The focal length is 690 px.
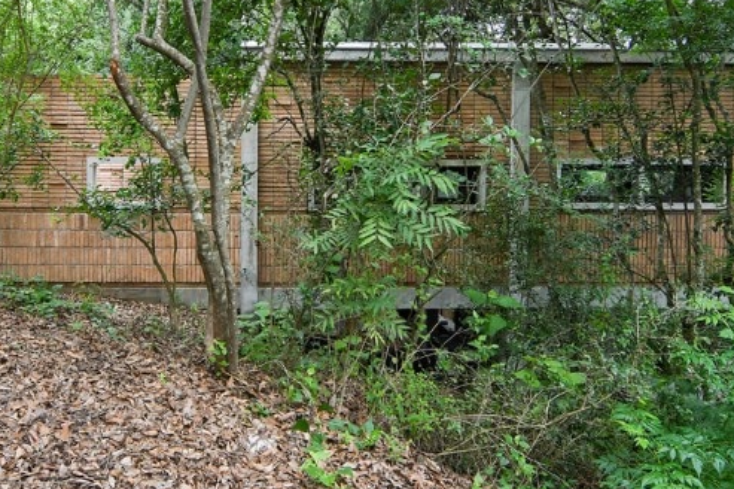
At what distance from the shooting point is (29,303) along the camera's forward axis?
5739mm

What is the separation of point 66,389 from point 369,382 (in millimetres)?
1794

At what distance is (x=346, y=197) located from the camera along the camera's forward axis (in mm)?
4060

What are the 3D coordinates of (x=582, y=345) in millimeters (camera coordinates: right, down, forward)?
(1672, 756, 5653)

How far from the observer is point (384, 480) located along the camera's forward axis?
12.5 ft

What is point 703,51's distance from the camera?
5858 millimetres

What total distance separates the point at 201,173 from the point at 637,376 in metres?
3.86

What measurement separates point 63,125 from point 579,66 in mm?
5594

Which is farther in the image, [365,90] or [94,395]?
[365,90]

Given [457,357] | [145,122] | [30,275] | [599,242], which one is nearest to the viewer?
[145,122]

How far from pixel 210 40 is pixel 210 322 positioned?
2.15m

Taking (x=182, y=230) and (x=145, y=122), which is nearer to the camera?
(x=145, y=122)

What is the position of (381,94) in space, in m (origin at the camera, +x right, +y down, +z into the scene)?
(0.10, -1.12, 5.03)

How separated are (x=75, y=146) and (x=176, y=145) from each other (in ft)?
13.4

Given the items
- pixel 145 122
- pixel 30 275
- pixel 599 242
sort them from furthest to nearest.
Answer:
pixel 30 275, pixel 599 242, pixel 145 122

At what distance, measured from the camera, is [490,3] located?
20.6 feet

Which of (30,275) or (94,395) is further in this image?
(30,275)

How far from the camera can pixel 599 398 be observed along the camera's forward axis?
4.46m

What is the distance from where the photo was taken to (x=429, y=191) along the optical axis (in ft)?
16.4

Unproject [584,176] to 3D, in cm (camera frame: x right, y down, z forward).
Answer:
(195, -64, 636)

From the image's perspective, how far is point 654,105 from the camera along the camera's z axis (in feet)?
23.4

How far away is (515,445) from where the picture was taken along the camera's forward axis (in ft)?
14.5

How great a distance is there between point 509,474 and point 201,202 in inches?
96.2
